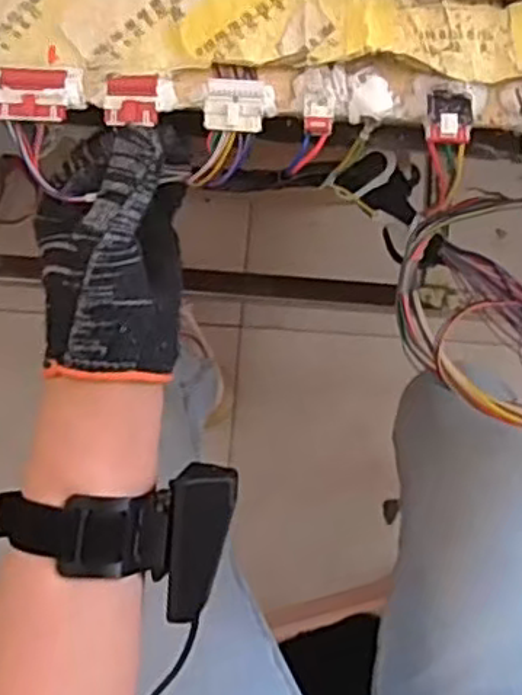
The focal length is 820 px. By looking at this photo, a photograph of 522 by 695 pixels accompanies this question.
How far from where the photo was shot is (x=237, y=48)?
377mm

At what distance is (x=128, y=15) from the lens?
0.38 meters

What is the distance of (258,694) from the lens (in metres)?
0.58

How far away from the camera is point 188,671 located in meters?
0.56

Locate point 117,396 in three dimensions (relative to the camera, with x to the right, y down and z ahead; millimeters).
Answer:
(-67, 21, 404)

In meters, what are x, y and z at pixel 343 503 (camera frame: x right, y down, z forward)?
(0.119, 0.211, 1.179)

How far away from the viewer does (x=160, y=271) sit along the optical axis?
42.8 cm

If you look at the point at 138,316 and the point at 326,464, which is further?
the point at 326,464

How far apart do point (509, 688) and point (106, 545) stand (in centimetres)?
31.7

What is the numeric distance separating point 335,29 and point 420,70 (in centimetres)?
4.7

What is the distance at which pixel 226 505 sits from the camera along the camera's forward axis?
1.378ft

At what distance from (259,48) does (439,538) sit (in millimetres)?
456

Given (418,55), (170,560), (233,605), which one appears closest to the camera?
(418,55)

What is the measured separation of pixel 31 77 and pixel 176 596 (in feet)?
0.85

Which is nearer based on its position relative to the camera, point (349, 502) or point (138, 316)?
point (138, 316)

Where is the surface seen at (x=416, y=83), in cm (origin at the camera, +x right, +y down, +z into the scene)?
(7.5, -12.8, 37.5)

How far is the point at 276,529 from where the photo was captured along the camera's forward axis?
46.21 inches

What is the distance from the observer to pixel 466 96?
1.207 ft

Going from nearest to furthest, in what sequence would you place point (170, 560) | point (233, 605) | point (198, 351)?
point (170, 560) → point (233, 605) → point (198, 351)

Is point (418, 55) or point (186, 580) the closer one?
point (418, 55)

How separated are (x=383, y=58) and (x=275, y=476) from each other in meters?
0.87

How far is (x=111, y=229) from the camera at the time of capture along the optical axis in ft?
1.25

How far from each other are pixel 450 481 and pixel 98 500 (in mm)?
402
